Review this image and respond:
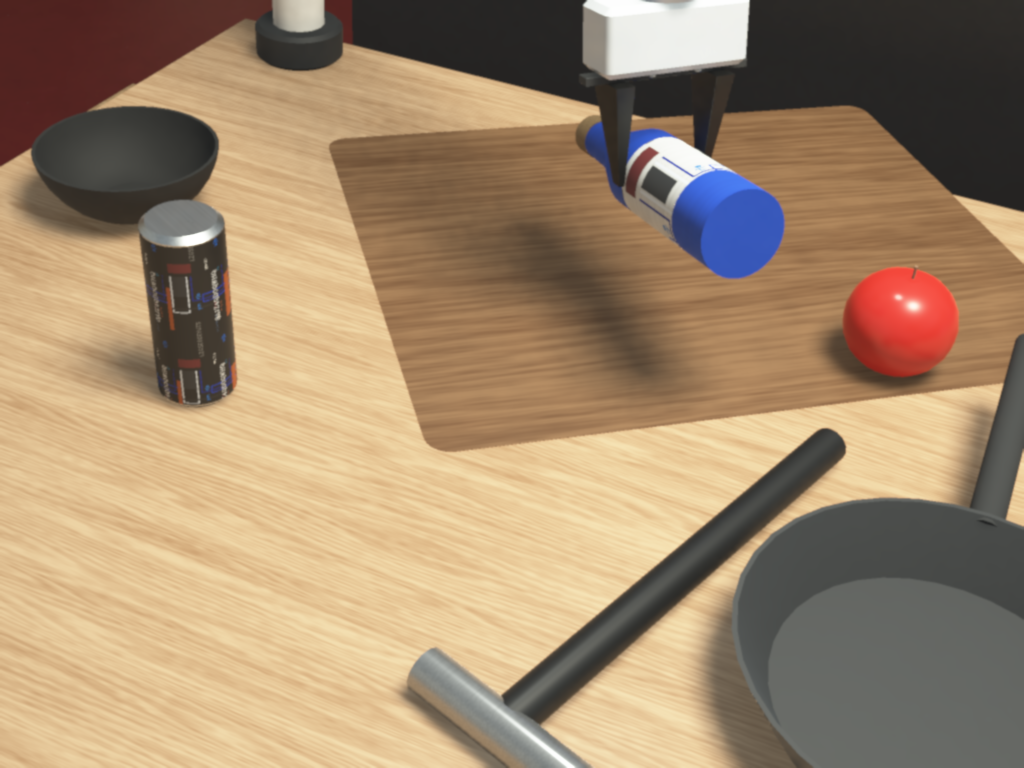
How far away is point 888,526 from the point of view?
31.07 inches

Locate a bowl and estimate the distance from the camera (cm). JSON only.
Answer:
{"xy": [125, 160], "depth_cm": 111.7}

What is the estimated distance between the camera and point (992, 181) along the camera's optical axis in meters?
1.430

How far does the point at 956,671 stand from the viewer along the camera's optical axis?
738 mm

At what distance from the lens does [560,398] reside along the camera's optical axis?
3.012ft

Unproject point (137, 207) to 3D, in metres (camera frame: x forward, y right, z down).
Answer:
(1.017, -0.290, -0.137)

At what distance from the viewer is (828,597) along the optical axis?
0.777 m

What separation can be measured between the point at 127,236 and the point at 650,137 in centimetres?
42.9

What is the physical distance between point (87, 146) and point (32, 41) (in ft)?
6.643

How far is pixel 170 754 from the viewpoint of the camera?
2.186 feet

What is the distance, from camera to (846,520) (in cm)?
78.3

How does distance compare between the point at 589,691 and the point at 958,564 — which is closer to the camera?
the point at 589,691

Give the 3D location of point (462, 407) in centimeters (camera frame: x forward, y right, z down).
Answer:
(90.3, -3.4, 1.6)

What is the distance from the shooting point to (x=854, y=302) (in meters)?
0.942

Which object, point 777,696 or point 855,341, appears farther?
point 855,341

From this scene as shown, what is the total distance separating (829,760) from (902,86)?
36.58 inches

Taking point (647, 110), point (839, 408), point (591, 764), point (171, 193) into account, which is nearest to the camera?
point (591, 764)

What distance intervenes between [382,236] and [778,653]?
0.500 meters

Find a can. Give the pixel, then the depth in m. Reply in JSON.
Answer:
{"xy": [189, 301], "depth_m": 0.829}
